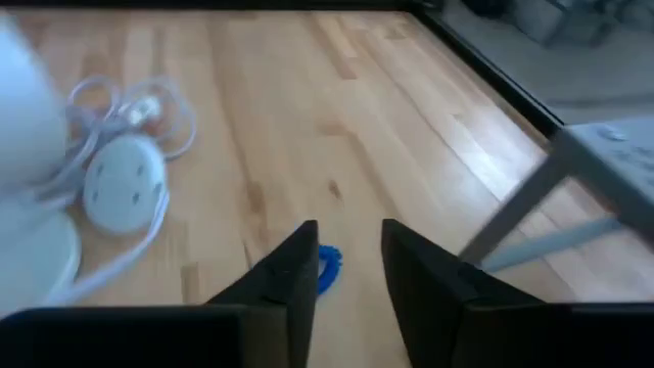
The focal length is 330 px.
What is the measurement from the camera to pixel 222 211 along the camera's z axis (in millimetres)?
260

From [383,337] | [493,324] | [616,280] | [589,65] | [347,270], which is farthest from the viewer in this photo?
[589,65]

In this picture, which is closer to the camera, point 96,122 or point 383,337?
point 383,337

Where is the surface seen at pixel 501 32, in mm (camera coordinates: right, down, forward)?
(1513, -1309, 2868)

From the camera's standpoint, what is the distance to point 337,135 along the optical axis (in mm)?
340

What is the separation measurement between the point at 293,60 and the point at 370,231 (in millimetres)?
264

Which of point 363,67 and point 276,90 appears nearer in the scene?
point 276,90

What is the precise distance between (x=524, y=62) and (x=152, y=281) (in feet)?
9.777

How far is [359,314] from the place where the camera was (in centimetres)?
22.1

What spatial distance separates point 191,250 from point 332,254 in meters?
0.099

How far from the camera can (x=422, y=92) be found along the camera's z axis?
16.37 inches

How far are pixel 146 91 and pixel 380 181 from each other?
258 mm

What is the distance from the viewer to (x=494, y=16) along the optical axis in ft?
10.071

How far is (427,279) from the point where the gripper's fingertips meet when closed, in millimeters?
41

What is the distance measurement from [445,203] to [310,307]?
23.7 cm

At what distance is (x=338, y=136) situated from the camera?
0.339m

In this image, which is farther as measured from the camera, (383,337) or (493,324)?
(383,337)

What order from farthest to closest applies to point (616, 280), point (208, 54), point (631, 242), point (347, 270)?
1. point (208, 54)
2. point (631, 242)
3. point (616, 280)
4. point (347, 270)

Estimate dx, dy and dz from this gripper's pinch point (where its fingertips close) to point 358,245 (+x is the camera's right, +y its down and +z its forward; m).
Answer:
(0.014, 0.029, 0.147)

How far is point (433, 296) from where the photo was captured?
6.7 centimetres

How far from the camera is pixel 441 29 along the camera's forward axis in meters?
0.532

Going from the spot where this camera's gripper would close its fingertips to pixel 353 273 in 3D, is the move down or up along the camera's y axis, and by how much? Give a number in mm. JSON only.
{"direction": "down", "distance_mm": 46}

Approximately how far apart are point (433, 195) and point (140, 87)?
0.317 metres

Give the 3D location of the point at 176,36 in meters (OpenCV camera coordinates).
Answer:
(-0.195, -0.191, 0.431)

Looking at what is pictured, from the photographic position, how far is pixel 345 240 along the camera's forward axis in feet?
0.847

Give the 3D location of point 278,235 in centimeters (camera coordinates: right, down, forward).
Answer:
(-3.6, 3.9, 25.3)

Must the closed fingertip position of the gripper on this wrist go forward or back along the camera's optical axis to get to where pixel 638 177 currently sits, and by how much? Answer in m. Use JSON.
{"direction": "forward", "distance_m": 0.027}
